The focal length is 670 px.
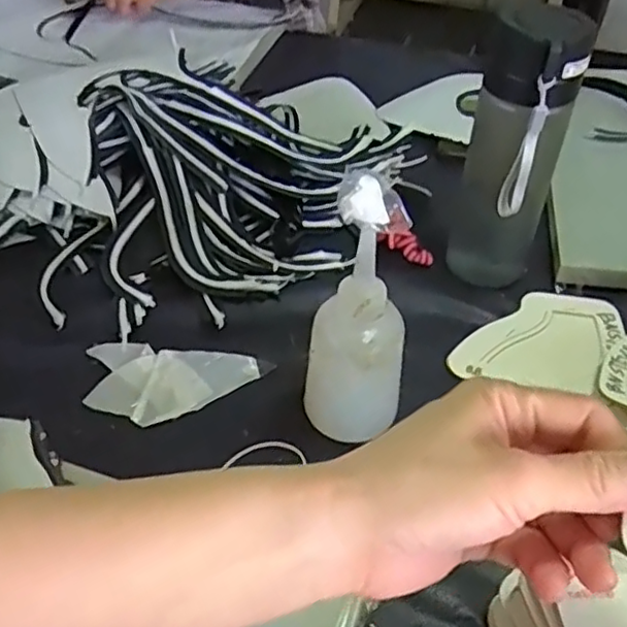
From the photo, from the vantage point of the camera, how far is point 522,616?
0.344 m

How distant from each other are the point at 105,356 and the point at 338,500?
12.91 inches

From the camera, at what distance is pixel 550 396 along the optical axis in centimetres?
25.0

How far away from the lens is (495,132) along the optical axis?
1.684ft

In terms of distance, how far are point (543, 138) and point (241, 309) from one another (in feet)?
0.863

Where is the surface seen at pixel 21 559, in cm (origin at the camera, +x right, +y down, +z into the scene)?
(-9.6, 8.1, 21.8)

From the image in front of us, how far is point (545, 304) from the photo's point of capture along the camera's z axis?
550 mm

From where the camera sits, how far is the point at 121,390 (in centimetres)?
48.5

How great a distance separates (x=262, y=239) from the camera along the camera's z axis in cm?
62.3

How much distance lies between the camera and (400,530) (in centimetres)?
21.9

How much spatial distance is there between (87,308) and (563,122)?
0.389 m

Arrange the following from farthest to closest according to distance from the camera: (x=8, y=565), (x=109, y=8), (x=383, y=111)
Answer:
(x=109, y=8), (x=383, y=111), (x=8, y=565)

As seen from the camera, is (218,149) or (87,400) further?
(218,149)

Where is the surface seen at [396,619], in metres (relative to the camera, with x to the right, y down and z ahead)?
(0.047, 0.172, 0.371)

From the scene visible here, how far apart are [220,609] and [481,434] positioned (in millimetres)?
108

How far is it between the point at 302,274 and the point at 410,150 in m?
0.236

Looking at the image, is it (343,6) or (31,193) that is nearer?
(31,193)

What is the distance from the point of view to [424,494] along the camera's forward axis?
218mm

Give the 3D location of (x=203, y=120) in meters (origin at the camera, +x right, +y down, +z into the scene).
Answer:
(-0.108, -0.190, 0.661)

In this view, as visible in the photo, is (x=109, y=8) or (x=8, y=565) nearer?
(x=8, y=565)

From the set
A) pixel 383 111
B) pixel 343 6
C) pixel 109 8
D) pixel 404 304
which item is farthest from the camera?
pixel 343 6

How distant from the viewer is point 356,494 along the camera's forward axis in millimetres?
220

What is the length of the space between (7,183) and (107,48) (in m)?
0.370
